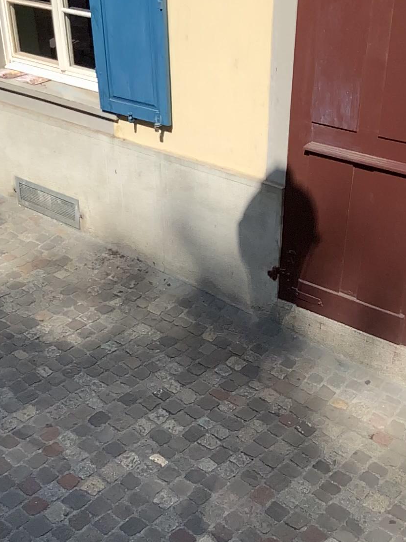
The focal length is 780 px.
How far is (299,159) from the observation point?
13.5 ft

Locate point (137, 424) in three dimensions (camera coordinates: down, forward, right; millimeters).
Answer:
(786, 3961, -337)

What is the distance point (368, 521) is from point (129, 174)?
262cm

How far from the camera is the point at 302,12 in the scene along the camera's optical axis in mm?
3788

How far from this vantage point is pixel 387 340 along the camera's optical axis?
420 cm

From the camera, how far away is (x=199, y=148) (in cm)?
454

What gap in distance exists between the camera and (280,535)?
3.37m

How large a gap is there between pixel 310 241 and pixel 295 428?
103 centimetres

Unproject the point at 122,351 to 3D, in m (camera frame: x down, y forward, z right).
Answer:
(0.46, 4.47, -0.46)

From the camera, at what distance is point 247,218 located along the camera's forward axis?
4.50 metres

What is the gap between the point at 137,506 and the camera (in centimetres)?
349

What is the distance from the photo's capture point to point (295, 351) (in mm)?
4521

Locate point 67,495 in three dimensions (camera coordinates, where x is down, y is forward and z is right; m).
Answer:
(1.03, 3.53, -0.62)

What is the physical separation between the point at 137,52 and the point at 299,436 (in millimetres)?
2301

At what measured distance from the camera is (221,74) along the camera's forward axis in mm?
4231
